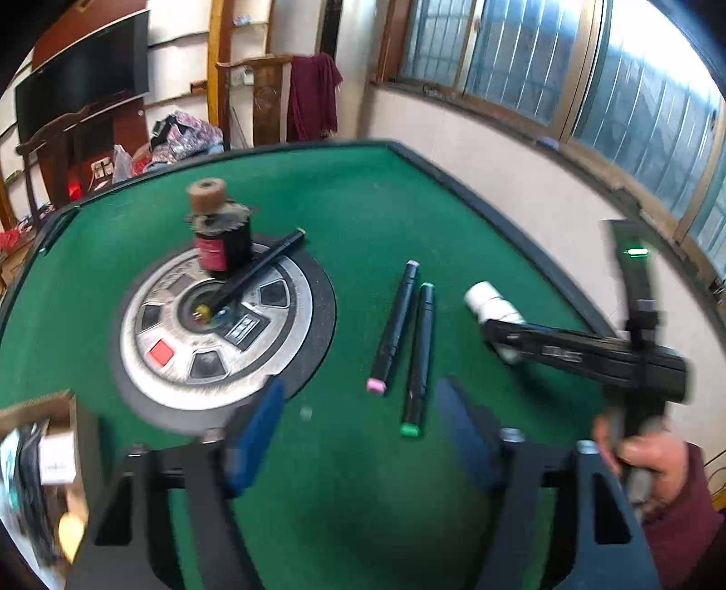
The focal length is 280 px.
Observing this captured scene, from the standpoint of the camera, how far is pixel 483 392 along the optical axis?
20.4cm

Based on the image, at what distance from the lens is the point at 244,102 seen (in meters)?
1.47

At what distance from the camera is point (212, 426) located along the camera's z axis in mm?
158

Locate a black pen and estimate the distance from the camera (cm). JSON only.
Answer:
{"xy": [256, 268], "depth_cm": 24.5}

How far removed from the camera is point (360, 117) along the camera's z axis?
1680 millimetres

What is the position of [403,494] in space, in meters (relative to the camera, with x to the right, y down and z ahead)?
(0.027, 0.121, 0.148)

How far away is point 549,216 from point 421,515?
3.672 feet

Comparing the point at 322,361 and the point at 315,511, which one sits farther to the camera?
the point at 322,361

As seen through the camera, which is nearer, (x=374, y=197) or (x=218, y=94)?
(x=374, y=197)

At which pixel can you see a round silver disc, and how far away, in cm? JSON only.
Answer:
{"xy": [218, 329], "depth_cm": 20.9}

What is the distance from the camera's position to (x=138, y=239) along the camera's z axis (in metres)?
0.27

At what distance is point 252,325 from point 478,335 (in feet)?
0.66

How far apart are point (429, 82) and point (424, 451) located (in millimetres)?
1758

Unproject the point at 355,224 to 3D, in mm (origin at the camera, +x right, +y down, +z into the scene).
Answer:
(-8, -101, 336)

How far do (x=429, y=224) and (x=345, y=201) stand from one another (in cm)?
12.1

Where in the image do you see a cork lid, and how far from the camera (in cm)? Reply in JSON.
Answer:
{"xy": [207, 198], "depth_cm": 19.1}

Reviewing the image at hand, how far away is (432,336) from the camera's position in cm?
23.7

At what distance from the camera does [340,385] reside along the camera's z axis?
0.20 metres

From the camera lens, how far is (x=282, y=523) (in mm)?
126

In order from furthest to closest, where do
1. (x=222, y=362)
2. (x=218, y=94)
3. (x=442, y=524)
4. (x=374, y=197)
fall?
1. (x=218, y=94)
2. (x=374, y=197)
3. (x=222, y=362)
4. (x=442, y=524)
